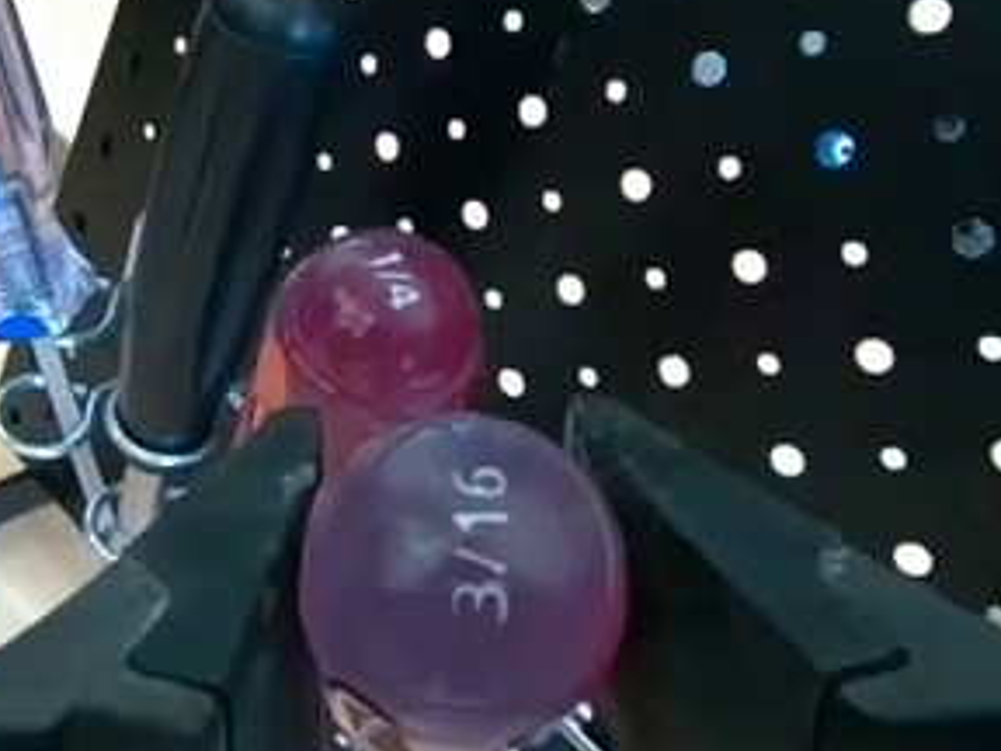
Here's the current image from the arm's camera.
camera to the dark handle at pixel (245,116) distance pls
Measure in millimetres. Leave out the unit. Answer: 190
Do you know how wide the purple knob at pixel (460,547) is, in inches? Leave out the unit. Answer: 1.0
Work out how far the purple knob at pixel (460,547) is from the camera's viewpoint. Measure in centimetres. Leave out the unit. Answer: 7.9
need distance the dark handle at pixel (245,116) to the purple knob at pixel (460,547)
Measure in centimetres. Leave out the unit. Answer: 12.2
